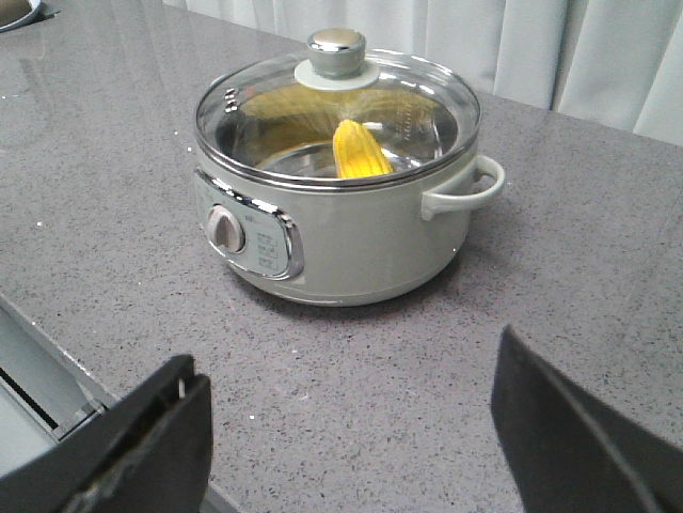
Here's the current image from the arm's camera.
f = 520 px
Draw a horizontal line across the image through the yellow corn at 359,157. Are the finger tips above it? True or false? False
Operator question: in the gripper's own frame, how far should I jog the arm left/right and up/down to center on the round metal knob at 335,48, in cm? Left: 0.7 cm, then up: 6.9 cm
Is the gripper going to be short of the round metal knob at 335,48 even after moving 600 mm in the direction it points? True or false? False
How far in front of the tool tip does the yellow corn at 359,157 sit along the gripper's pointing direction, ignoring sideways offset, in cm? 36.4 cm
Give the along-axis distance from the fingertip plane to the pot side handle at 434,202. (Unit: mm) 263 mm
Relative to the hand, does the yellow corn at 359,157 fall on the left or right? Right
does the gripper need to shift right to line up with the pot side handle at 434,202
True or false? True
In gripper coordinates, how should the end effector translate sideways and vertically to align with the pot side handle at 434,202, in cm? Right: 6.4 cm, then down: 3.3 cm
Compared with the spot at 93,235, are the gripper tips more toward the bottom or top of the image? Bottom
